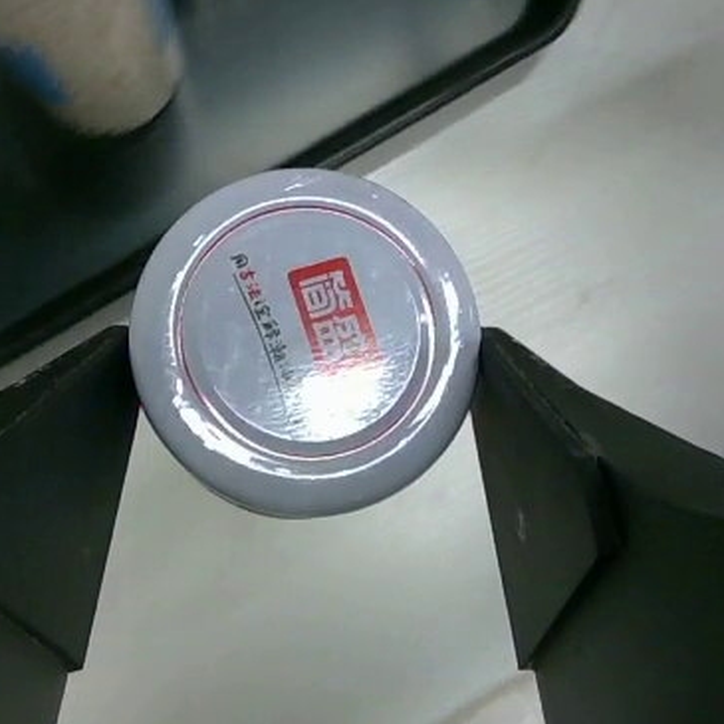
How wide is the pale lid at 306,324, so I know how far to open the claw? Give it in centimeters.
6.0 cm.

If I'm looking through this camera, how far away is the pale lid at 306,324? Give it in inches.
5.2 in.

